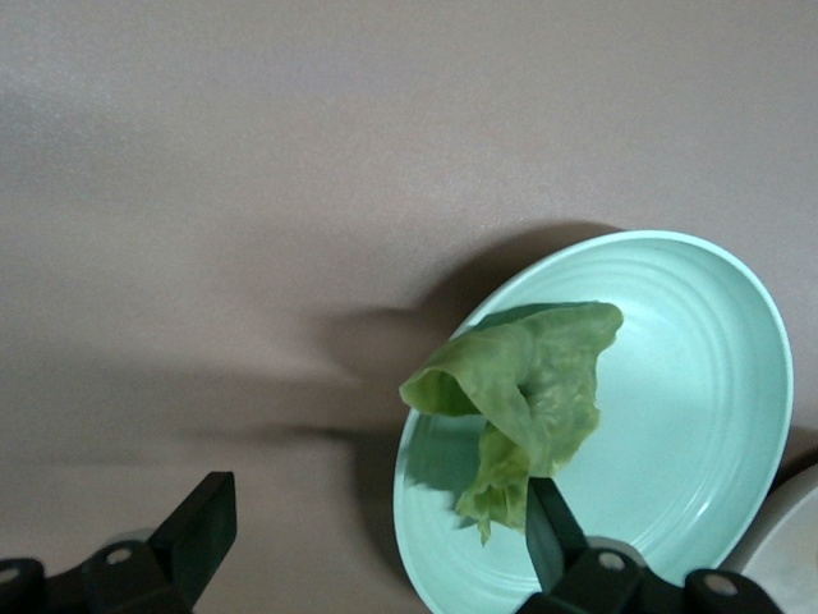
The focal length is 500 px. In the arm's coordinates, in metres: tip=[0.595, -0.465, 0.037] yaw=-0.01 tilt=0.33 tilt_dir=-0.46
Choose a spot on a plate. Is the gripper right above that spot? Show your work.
Plate: at (679, 424)
Where the gripper would land: (360, 448)
Gap right in the image ≈ 0.156 m
Gap up in the image ≈ -0.011 m (measured in the arm's xy plane; from this camera angle, the point appears above the landing spot)
Image right, in the arm's axes = (cos(yaw), sin(yaw)) = (cos(-0.01), sin(-0.01)) = (1.000, -0.010)
Image up, in the arm's axes = (-sin(yaw), cos(yaw)) = (0.010, 1.000)
Move = gap right × image right + gap up × image up = 0.156 × (1.000, -0.010) + (-0.011) × (0.010, 1.000) = (0.156, -0.013) m
New position = tip + move = (0.595, -0.465) + (0.156, -0.013) = (0.751, -0.478) m
Distance to move = √(0.156² + (-0.013)²) = 0.157 m
Lined up (within 0.02 m)? 0.157 ≥ 0.02, so no
